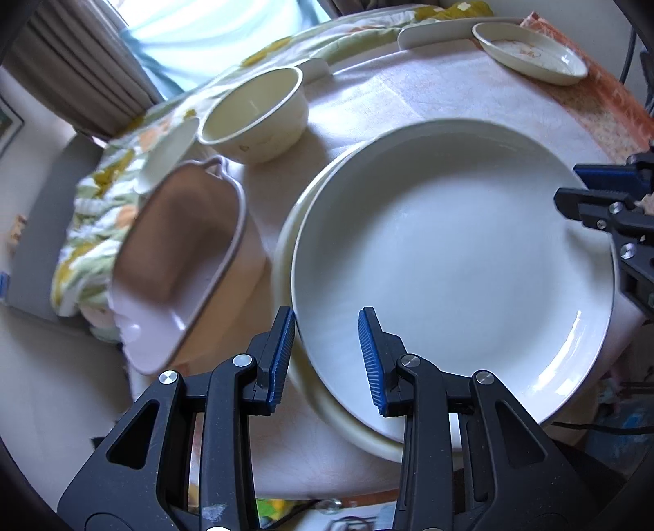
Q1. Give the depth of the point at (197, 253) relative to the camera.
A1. 21.6 centimetres

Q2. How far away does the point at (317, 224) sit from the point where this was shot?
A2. 13.0 centimetres

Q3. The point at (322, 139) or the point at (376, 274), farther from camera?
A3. the point at (322, 139)

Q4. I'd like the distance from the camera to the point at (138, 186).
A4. 22.6 centimetres

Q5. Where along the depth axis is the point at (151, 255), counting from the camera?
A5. 19.6 centimetres

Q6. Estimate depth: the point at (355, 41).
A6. 48.6 centimetres

